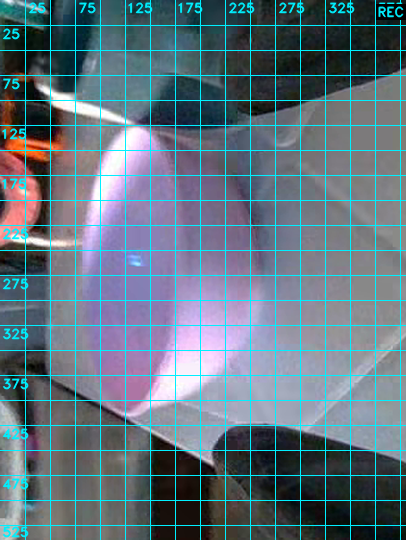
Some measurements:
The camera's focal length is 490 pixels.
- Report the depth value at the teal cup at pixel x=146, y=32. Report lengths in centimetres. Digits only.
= 18.0
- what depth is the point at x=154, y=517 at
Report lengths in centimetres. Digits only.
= 37.1
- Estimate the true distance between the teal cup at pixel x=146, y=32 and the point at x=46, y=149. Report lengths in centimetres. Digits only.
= 45.0
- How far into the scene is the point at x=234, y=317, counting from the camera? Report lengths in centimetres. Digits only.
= 20.0
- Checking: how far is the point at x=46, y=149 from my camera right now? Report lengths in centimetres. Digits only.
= 59.4
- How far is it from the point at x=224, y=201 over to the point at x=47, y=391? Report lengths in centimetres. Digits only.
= 48.5
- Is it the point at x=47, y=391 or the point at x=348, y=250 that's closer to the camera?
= point at x=348, y=250
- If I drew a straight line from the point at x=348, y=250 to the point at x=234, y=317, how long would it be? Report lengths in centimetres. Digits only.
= 5.2
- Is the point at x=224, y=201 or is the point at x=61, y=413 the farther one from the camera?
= point at x=61, y=413
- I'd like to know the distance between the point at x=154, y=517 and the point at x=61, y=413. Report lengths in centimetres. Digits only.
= 21.9
